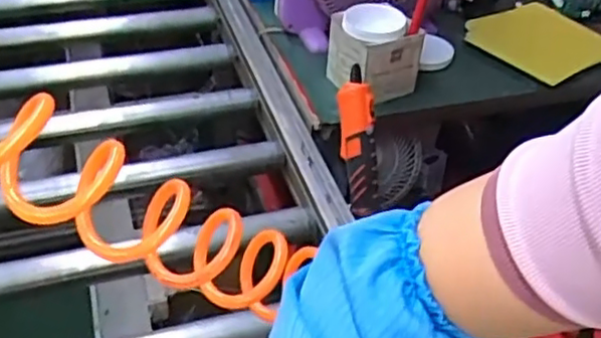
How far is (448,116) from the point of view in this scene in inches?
44.18

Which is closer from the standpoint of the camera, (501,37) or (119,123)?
(119,123)

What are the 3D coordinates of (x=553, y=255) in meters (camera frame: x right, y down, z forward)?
(0.104, 0.035, 0.286)

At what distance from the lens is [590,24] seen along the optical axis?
130.2cm

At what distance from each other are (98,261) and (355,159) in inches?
14.12

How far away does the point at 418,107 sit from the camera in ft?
3.486

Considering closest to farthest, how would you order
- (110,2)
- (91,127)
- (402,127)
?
(91,127) → (402,127) → (110,2)

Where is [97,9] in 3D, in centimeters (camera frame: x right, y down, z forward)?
(-43.1, -33.9, 142.0)

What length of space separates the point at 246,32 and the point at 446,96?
1.229 ft

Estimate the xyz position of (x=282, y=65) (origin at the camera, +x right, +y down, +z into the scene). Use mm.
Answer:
(-30, -172, 1129)

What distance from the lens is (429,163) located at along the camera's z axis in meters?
1.449

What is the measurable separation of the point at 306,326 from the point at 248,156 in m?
0.681

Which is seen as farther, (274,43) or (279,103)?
(274,43)

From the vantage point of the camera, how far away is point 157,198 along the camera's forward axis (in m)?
0.414

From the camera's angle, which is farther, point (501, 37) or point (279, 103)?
point (501, 37)

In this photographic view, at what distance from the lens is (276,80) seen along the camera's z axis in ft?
3.625

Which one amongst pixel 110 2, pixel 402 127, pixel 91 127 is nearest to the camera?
pixel 91 127

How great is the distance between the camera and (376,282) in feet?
1.120

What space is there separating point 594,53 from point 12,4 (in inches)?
44.08

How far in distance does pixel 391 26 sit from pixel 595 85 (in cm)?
37.4

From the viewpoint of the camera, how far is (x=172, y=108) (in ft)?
3.550

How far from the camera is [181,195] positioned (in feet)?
1.317

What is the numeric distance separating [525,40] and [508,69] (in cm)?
10.4
